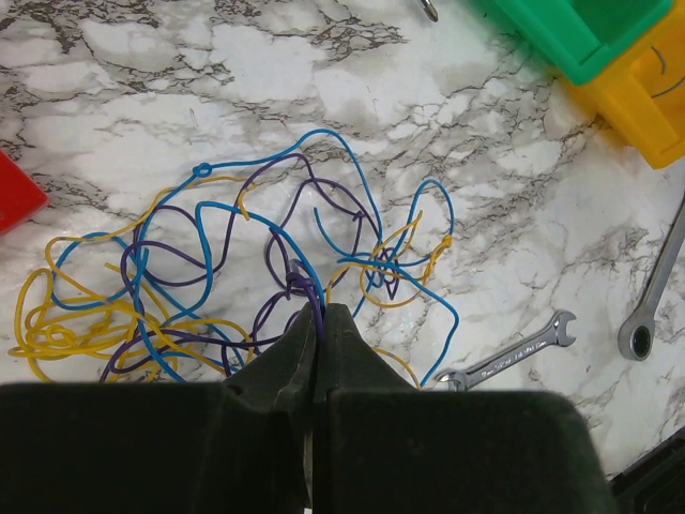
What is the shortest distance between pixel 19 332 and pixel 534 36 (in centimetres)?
35.0

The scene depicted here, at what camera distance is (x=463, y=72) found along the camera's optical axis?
29.6 cm

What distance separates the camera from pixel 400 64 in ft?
0.890

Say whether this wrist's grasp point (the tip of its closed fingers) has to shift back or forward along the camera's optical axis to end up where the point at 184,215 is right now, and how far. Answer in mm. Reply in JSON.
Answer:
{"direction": "forward", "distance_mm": 61}

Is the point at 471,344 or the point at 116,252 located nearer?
the point at 116,252

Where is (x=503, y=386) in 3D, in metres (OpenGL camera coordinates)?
(0.117, -0.092, -0.310)

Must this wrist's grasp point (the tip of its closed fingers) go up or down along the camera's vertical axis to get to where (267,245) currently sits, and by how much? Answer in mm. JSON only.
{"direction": "up", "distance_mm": 28}

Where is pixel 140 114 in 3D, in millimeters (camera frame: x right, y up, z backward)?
(-99, 72, -201)

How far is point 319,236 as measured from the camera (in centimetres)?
24.4

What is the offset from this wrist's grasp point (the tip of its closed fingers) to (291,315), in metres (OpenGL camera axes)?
(-0.024, -0.011, -0.086)

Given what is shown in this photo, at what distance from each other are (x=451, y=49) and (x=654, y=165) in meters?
0.216

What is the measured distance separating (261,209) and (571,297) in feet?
0.881

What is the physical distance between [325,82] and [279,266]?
11.2 cm

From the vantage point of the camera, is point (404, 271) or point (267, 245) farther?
point (404, 271)

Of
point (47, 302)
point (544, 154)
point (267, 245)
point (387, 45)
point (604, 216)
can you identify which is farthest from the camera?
point (604, 216)

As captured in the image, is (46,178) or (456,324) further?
(456,324)

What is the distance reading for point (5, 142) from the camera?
0.177 meters

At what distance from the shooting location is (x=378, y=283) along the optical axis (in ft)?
0.857

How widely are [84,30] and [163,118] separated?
0.049 meters

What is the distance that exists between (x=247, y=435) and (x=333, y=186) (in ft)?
0.708

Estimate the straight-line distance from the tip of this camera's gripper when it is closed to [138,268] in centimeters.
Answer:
10.6

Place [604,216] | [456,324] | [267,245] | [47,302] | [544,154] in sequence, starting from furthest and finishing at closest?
[604,216] > [544,154] > [456,324] > [267,245] > [47,302]

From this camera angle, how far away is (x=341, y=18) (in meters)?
0.252

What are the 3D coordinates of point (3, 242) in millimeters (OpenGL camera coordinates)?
(-145, 8, -176)

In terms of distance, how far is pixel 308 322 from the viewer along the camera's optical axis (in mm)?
120

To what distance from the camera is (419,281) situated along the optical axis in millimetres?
275

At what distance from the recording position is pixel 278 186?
0.763 feet
